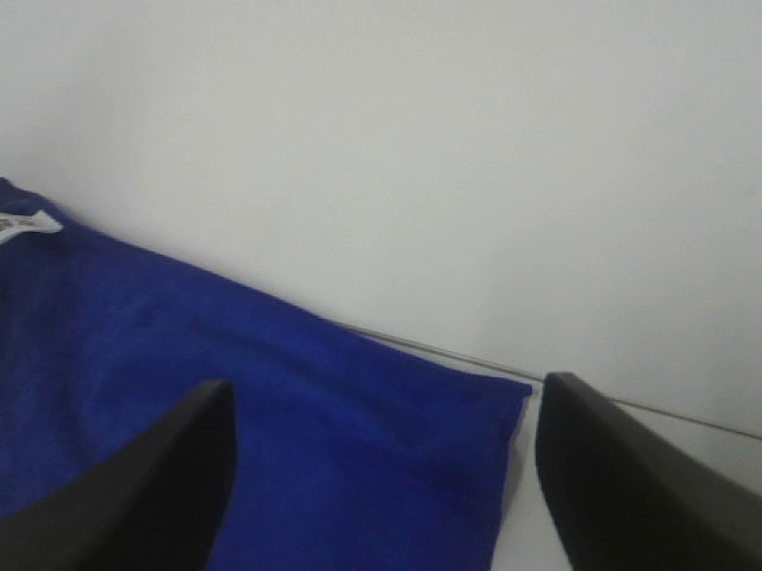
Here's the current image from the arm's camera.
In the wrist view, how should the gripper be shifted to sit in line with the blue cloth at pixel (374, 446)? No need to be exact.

Jog 0 cm left and 10 cm down.

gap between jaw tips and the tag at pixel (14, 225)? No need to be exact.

26 cm away.

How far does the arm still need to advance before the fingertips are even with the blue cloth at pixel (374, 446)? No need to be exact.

Estimated 13 cm.

